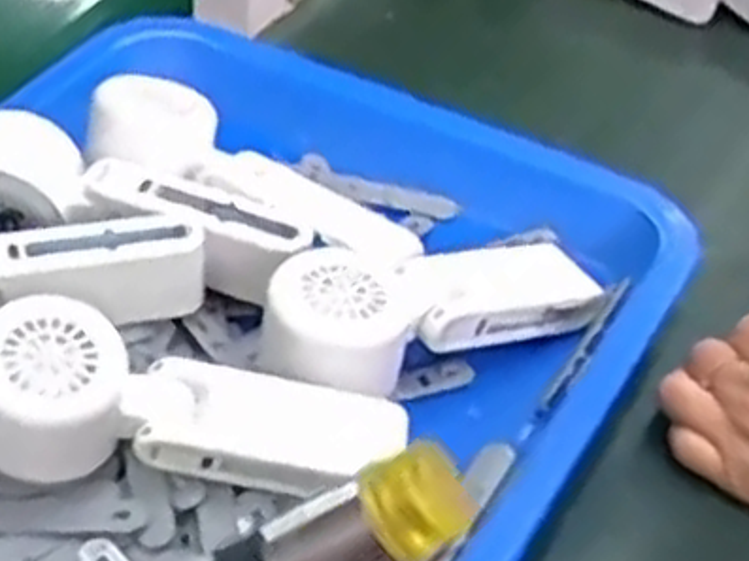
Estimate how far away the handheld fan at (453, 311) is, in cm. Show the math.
Edge pixels: (262, 321), (598, 313)
Actual span ≈ 14.1 cm
Span in pixels = √((598 - 262)² + (321 - 313)²) = 336 px
Focal length ≈ 1270 px
Distance = focal length · actual span / span in pixels = 1270 · 14.1 / 336 = 53.3 cm
